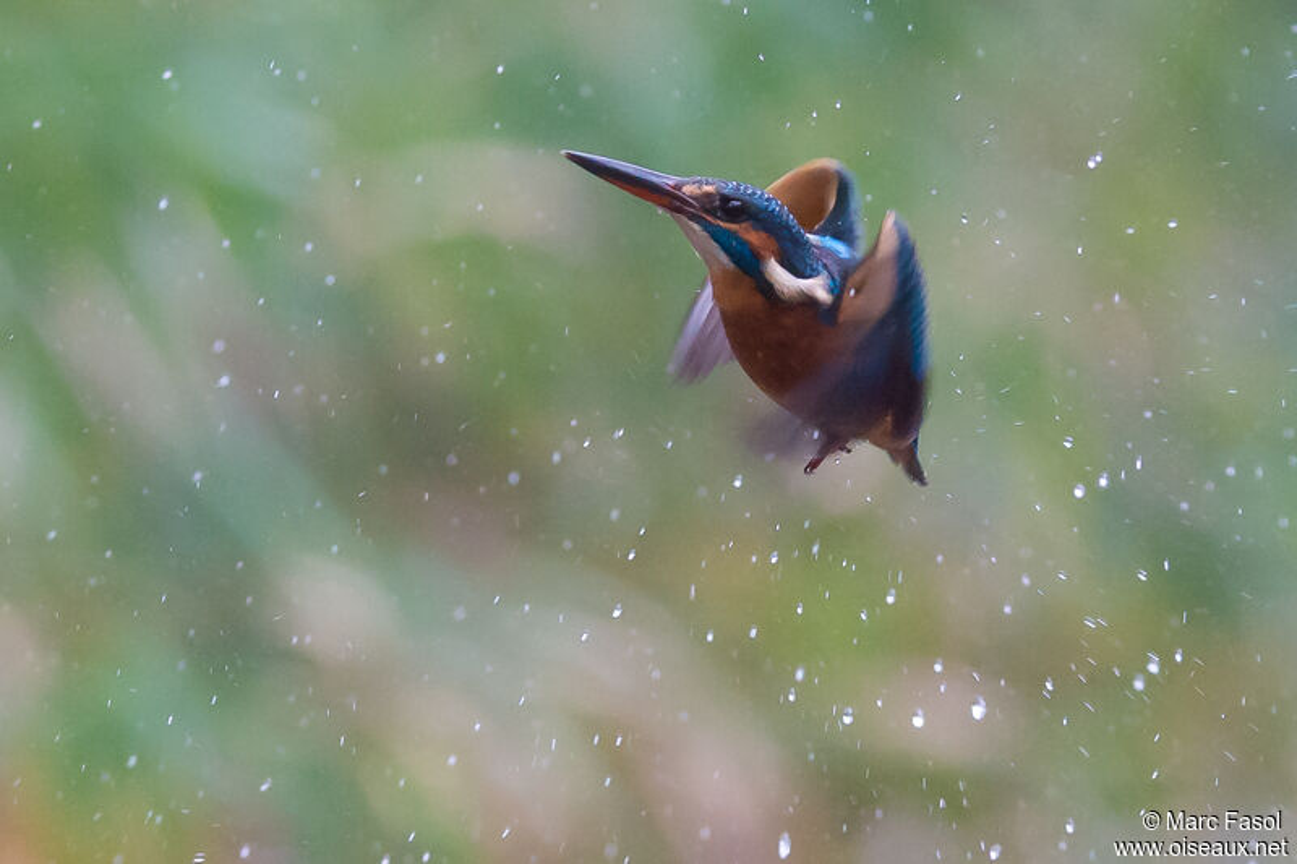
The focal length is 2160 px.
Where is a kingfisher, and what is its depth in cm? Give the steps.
Location: (800, 300)
Opposite edges: (573, 151), (926, 482)
Size in the image = √((926 − 573)² + (482 − 151)²) = 484 px
Real size ≈ 14.0 cm
Depth = focal length × real size ÷ size in the image = 2160 × 14.0 ÷ 484 = 62.5 cm
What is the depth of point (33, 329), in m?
0.874
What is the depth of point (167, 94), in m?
0.867
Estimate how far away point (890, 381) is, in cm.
64.6
